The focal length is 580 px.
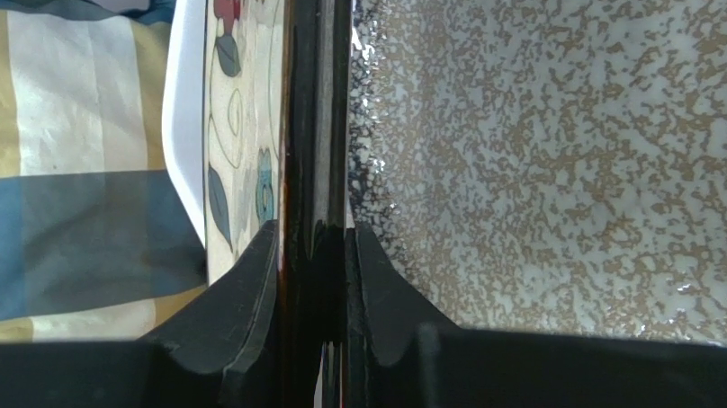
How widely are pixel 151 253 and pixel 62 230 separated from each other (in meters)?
0.105

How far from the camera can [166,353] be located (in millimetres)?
42

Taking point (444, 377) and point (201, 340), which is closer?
point (444, 377)

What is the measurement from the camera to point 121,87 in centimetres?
64.9

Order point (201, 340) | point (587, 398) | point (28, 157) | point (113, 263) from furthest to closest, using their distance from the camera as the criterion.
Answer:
point (113, 263) > point (28, 157) > point (201, 340) > point (587, 398)

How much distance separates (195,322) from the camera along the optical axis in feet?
0.268

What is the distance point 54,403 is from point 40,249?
68.4cm

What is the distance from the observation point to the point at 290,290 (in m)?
0.105

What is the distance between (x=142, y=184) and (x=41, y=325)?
0.193 metres

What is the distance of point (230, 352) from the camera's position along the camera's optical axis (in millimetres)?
70

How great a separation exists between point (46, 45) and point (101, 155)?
5.51 inches

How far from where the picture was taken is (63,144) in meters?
0.615

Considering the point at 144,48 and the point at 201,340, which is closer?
the point at 201,340

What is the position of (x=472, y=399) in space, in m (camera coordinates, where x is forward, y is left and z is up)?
(0.034, -0.006, -0.011)

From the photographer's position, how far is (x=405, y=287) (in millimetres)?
99

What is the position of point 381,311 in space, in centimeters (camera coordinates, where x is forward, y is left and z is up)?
(8.7, -0.2, -1.6)

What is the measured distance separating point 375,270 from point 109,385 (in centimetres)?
7.6

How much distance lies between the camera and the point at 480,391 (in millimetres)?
34

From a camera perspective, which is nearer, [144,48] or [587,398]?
[587,398]

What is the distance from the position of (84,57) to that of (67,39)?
0.030 m

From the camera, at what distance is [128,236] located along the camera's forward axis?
0.666m

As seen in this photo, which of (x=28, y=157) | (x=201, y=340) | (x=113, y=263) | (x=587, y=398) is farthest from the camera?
(x=113, y=263)

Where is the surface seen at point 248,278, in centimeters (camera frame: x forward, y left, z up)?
(10.1, 2.0, -1.3)
